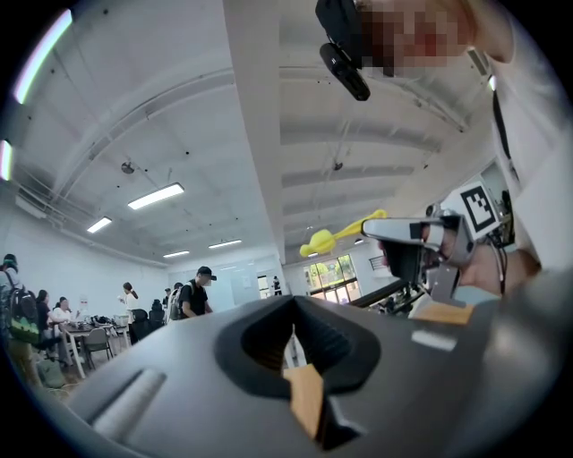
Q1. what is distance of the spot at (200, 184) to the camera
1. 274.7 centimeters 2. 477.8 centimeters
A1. 1. 274.7 centimeters

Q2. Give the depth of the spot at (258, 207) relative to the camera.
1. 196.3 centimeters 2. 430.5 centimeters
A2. 2. 430.5 centimeters

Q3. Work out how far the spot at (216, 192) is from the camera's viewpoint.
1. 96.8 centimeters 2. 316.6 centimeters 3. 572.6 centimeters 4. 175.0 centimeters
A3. 2. 316.6 centimeters

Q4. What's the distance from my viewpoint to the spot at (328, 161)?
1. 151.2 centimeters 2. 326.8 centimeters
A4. 2. 326.8 centimeters

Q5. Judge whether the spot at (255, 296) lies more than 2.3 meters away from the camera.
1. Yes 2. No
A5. 1. Yes

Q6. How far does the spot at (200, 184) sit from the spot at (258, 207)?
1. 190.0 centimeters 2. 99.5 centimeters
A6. 1. 190.0 centimeters

